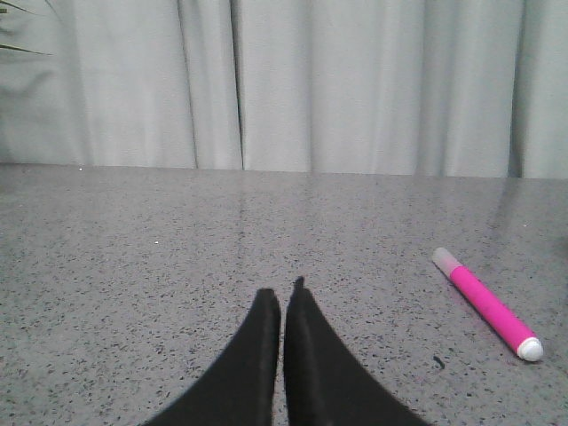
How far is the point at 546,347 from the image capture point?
27.6cm

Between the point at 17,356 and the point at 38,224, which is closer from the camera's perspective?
the point at 17,356

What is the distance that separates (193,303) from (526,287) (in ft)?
0.847

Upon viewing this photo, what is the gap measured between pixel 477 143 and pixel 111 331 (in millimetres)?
557

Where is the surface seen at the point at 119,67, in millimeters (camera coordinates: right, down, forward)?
(-238, -184, 635)

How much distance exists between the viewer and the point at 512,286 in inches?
13.74

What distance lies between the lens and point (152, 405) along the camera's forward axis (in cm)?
22.8

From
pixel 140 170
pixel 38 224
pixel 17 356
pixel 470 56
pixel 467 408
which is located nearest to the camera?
pixel 467 408

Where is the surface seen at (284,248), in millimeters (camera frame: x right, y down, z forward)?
(0, 50, 407)

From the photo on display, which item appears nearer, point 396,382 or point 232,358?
point 232,358

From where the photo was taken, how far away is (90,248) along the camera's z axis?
0.405 m

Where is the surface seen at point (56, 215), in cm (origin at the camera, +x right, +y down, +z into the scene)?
(-25.1, 2.2, 48.5)

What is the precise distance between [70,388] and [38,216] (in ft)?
0.980

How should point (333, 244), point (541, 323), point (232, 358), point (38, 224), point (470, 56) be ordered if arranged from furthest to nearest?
point (470, 56) → point (38, 224) → point (333, 244) → point (541, 323) → point (232, 358)

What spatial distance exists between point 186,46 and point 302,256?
38.6 cm

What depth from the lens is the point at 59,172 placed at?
2.123 feet

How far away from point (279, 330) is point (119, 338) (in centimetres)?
22.3

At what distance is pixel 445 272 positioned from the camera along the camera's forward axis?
1.172 ft

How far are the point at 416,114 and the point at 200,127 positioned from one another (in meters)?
0.319

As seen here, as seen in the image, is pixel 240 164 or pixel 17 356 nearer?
pixel 17 356

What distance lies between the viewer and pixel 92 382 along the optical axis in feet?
0.798

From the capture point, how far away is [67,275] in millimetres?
356

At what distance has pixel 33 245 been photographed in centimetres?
41.1
